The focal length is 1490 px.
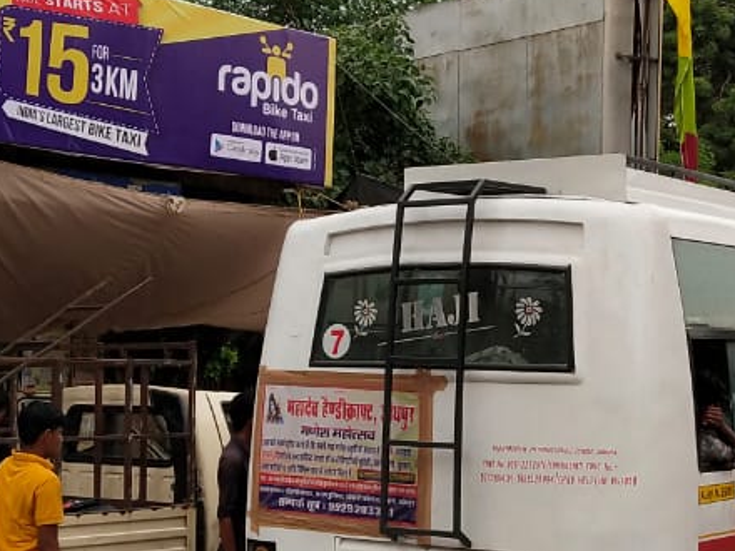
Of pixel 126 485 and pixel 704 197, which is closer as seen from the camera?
pixel 704 197

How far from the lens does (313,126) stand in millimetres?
13435

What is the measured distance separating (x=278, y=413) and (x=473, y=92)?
41.9ft

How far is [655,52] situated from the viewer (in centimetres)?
1788

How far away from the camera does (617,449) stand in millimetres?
5764

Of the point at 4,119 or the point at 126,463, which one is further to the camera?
the point at 4,119

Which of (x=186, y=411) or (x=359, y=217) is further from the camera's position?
(x=186, y=411)

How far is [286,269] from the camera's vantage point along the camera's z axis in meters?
6.98

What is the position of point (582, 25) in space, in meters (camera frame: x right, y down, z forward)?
(2.60, -3.01, 17.98)

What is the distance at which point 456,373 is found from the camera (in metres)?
6.10

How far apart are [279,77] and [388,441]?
7.24m

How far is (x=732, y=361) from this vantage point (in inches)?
250

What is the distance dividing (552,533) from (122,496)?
14.9 feet

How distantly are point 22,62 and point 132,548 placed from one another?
163 inches

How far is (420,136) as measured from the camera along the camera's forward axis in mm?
17736

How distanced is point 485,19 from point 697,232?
43.2 feet

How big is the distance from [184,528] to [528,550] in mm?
3461

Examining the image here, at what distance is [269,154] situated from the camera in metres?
12.9

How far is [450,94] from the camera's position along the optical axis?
19426 millimetres

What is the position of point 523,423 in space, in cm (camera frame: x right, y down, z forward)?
(63, 60, 600)

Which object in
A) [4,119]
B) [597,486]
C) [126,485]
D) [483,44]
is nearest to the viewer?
[597,486]

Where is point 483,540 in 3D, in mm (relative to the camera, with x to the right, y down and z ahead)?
(475, 1079, 6038)

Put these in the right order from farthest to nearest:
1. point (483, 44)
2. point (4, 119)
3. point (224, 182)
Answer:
1. point (483, 44)
2. point (224, 182)
3. point (4, 119)
